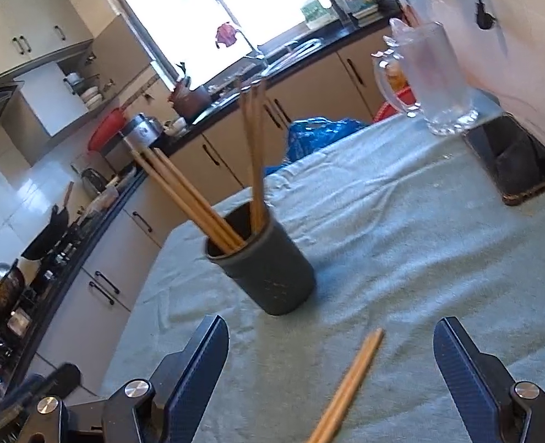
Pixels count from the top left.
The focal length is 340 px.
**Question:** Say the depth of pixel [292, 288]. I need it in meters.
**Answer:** 0.34

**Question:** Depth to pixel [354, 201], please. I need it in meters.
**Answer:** 0.43

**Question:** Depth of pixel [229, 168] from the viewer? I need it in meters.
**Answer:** 1.69

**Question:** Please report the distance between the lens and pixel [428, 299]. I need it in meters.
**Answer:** 0.26

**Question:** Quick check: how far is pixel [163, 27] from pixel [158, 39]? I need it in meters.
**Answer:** 0.09

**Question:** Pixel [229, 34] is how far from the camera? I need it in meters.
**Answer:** 1.60

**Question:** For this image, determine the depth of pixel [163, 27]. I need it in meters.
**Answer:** 1.89

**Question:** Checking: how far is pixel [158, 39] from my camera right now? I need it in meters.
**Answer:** 1.93

